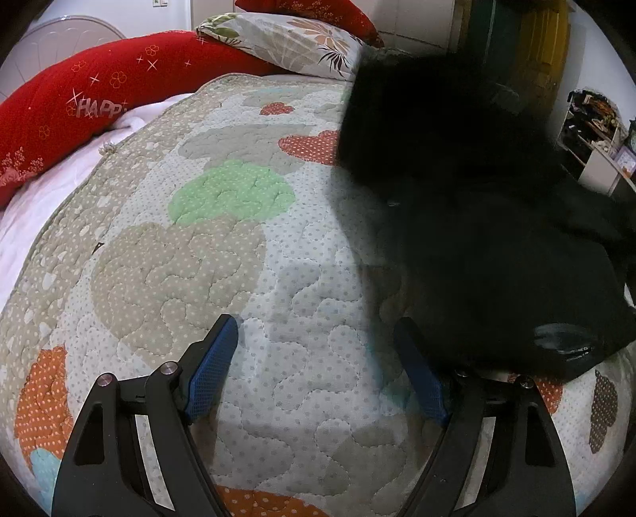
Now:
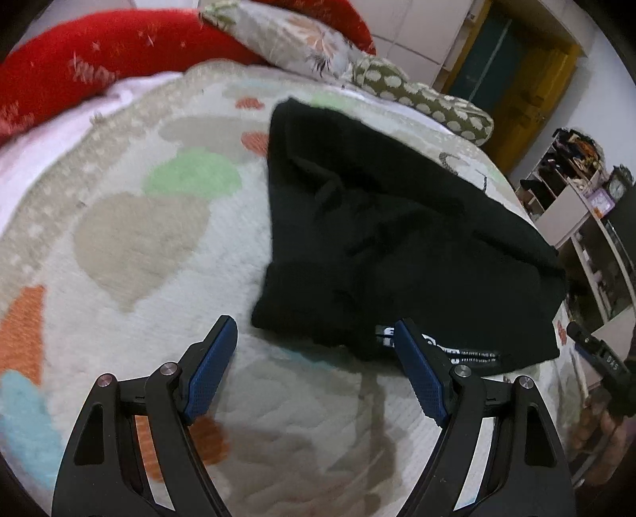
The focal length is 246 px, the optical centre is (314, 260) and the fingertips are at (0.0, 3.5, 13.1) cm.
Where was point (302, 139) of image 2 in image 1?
[347, 136]
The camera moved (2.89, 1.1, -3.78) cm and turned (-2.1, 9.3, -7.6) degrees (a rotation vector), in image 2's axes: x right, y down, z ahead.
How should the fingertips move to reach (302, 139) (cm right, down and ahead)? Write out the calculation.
Match in image 1: (347, 136)
Lens distortion: too large to triangulate
Estimated depth ≈ 19.6 cm
Right of the camera ≈ -1.1 cm
Down from the camera ≈ -10.6 cm
Offset = (right, down, depth) - fingertips = (-1.1, -10.6, 19.6) - (0.0, 3.5, 13.1) = (-1.1, -14.1, 6.5) cm
Would closing now pinch that exact spot? no
